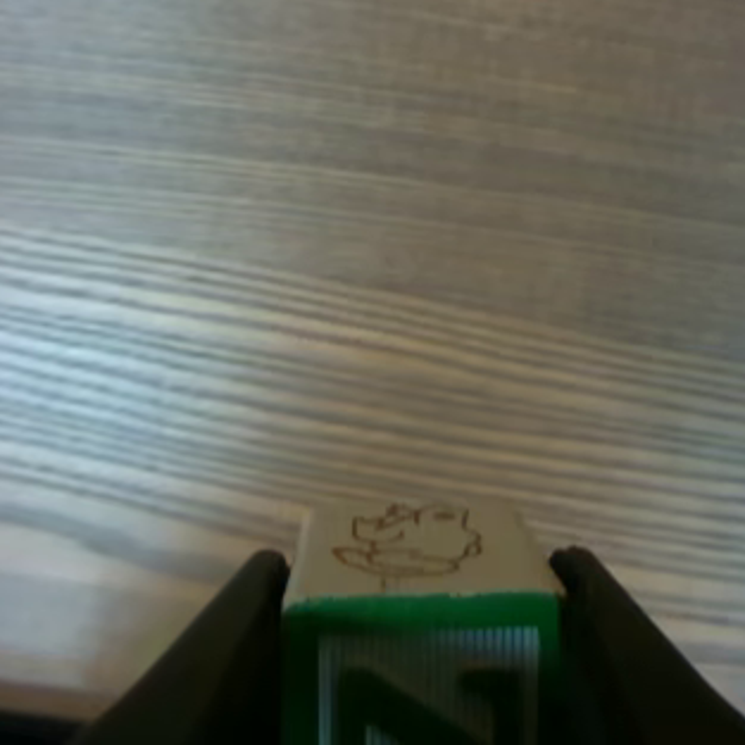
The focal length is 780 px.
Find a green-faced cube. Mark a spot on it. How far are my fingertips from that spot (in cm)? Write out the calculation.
Where the fingertips would meet: pixel (418, 592), depth ≈ 9.5 cm
Green-faced cube: pixel (420, 612), depth ≈ 7.8 cm
Forward = object depth − fingertip depth = 7.8 − 9.5 = -1.7 cm
Right of the fingertips ≈ 0.0 cm
Down from the fingertips ≈ -0.4 cm
Straight-line distance = √(forward² + right² + down²) = √((-1.7)² + 0.0² + (-0.4)²) = 1.7 cm
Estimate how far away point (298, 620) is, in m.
0.078
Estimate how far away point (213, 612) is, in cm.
7.5
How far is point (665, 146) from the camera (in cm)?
23.8
